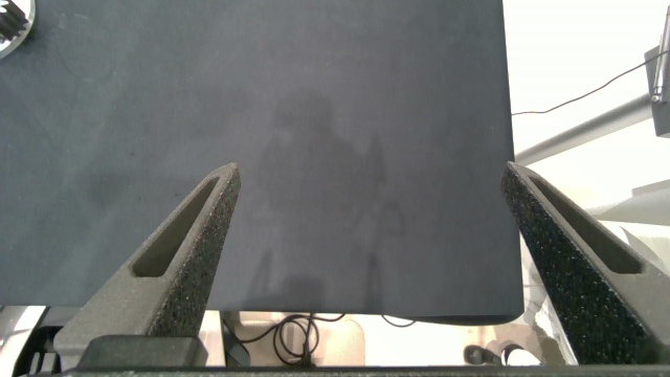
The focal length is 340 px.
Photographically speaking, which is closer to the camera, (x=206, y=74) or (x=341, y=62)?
(x=206, y=74)

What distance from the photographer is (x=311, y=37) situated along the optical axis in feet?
1.251

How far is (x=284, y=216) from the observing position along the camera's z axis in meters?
0.338

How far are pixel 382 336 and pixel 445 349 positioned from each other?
0.223 meters

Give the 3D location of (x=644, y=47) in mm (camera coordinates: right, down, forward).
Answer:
(566, -263, 628)

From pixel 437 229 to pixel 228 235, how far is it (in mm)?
213

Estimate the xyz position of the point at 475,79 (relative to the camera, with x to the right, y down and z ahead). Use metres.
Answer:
(0.163, -0.132, 0.405)

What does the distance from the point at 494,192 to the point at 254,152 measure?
0.265m

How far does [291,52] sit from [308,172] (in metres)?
0.136

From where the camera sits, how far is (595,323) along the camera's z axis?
0.257ft

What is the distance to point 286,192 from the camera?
1.127 ft

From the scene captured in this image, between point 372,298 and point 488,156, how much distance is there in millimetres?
207

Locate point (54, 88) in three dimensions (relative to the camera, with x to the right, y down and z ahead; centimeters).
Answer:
(-27.5, -9.7, 32.6)

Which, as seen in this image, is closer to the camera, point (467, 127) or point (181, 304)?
point (181, 304)

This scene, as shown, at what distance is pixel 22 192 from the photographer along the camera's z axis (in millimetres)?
305

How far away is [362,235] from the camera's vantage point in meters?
0.347

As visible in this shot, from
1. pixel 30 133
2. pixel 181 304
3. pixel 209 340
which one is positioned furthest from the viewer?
pixel 209 340

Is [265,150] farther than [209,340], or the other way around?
[209,340]

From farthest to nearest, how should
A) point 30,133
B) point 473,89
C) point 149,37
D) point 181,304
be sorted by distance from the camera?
1. point 473,89
2. point 149,37
3. point 30,133
4. point 181,304

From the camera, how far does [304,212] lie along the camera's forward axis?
34.2cm

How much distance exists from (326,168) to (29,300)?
0.935 ft

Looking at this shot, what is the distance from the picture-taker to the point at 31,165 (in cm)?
31.0

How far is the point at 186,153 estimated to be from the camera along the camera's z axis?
0.335 metres
